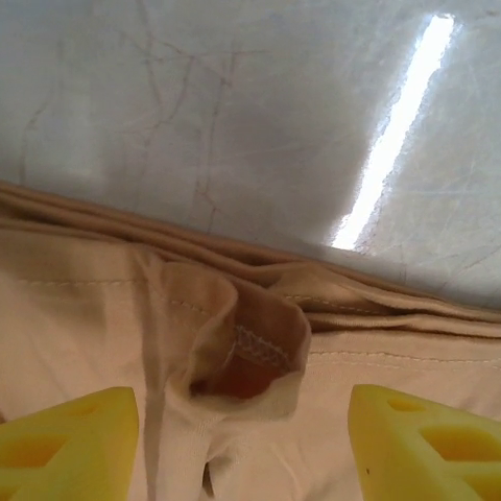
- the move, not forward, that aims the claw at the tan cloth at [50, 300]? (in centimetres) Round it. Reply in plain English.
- Roughly 5 cm to the left and 1 cm up.
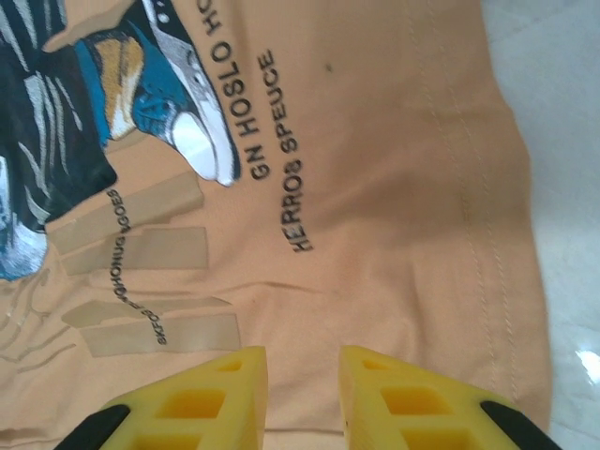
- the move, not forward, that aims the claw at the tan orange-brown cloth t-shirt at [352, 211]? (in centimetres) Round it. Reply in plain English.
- Roughly 2 cm to the right and 2 cm up.
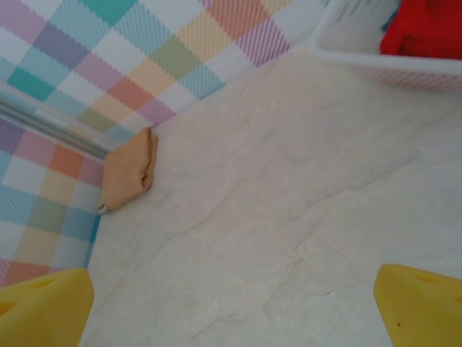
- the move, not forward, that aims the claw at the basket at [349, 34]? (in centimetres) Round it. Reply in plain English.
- Roughly 17 cm to the right and 7 cm up.
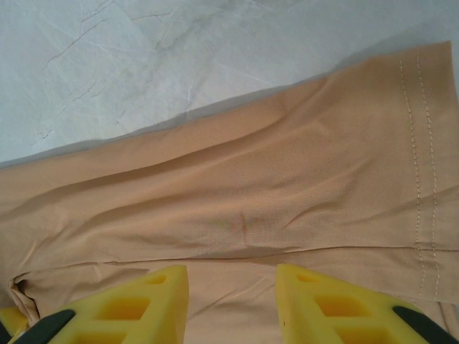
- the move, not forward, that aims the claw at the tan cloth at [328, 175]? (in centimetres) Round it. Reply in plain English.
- Roughly 6 cm to the right and 0 cm up.
